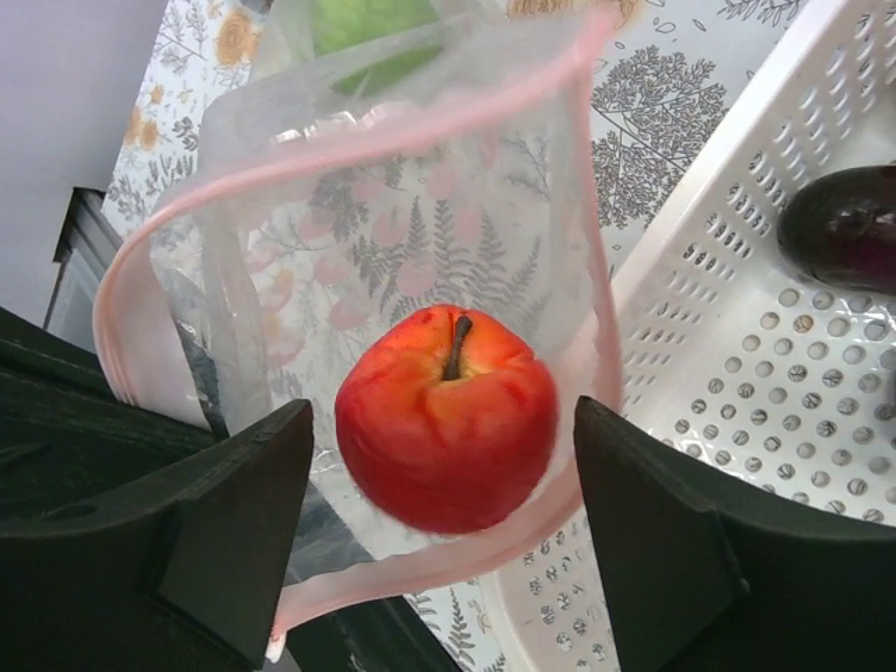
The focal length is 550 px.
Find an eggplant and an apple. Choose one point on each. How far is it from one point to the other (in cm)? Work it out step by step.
Eggplant: at (837, 223), depth ≈ 18.5 cm
Apple: at (445, 409), depth ≈ 13.3 cm
Offset in the image plane ≈ 14.5 cm
Depth offset = 18.5 − 13.3 = 5.2 cm
Straight-line distance = √(offset in the image plane² + depth offset²) = √(14.5² + 5.2²) = 15.4 cm
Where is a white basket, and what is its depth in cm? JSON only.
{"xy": [760, 370], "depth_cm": 23.6}
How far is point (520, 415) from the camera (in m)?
0.135
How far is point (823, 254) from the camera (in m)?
0.190
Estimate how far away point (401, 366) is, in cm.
14.2
